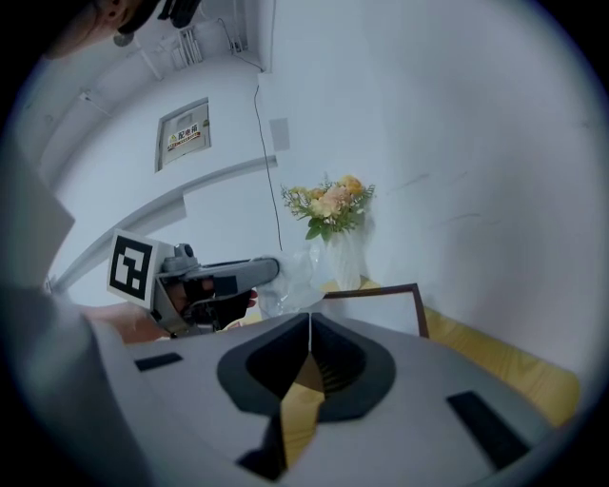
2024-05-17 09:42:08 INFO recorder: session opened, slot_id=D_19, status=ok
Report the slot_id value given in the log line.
The slot_id is D_19.
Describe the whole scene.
A fisheye view shows a room with pale walls, where a white vase of yellow and peach flowers stands near a framed item on a yellow surface. A second hand-held gripper with a black-and-white square marker is on the left, by a clear, crinkled item. The jaws of the camera's own gripper are at the bottom, and part of a person's head shows at the top left.
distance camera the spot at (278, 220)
In this image, the depth of the spot at (278, 220) is roughly 87.9 cm.
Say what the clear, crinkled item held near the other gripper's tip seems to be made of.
It seems to be made of thin, transparent plastic.
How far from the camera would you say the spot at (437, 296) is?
Judging by eye, the spot at (437, 296) is 18.8 cm from the camera.
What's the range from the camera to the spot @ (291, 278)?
In this image, the depth of the spot @ (291, 278) is roughly 18.7 cm.
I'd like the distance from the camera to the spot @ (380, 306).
The distance between the camera and the spot @ (380, 306) comes out to 17.7 cm.
